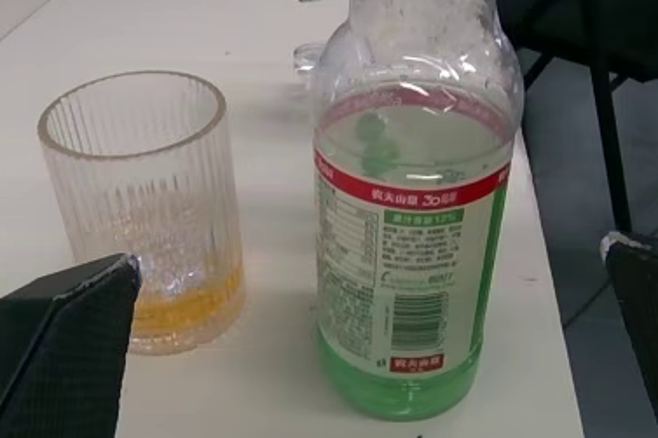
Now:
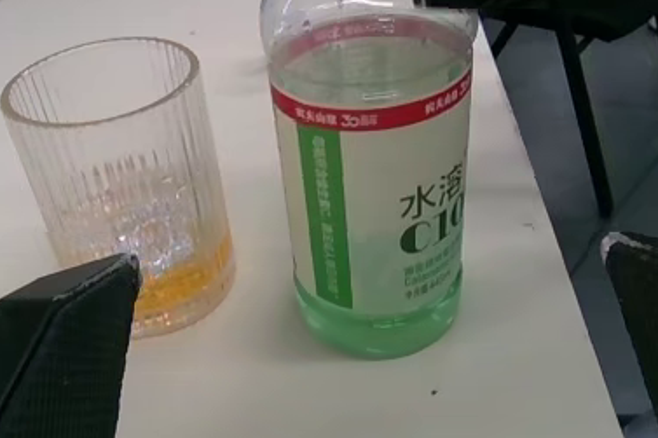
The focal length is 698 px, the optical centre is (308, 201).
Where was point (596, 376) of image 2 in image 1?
[578, 436]
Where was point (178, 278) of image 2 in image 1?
[189, 302]
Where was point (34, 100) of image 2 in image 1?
[69, 127]
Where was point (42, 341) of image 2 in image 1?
on the gripper
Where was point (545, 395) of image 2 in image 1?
out of view
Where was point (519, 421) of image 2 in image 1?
out of view
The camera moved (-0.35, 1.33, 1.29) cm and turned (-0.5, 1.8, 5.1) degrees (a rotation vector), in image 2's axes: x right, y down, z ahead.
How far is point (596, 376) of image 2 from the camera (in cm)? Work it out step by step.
Match in image 1: (578, 436)
Lens distortion: small
Corrected for the turn = (578, 436) rotated by (0.5, -1.8, -5.1) degrees = (572, 403)
Parallax in y = 403 - 376 = 27 px
Pixels from centre = 403 - 201 = 202 px
Depth = (focal length * move down - pixels from centre * move ahead) / parallax = (698 * 1.33 - 202 * 1.29) / 27 = (928.34 - 260.58) / 27 = 667.76 / 27 = 24.7 cm
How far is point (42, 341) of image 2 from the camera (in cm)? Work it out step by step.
Match in image 1: it moves with the camera, so can't triangulate
Estimated depth: about 7.0 cm
